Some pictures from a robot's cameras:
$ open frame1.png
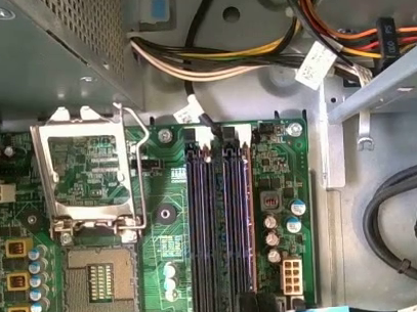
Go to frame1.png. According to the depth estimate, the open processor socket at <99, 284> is 222 mm from the camera.
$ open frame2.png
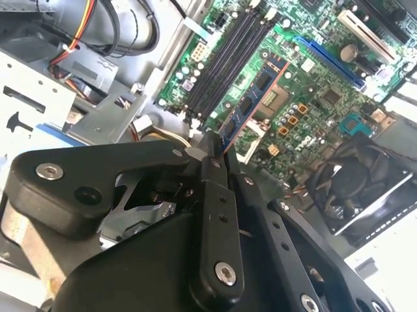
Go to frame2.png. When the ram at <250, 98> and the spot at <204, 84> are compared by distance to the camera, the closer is the ram at <250, 98>.
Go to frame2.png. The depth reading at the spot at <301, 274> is 72 mm.
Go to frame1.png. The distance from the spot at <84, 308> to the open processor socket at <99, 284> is 16 mm.
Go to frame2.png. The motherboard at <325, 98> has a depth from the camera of 327 mm.
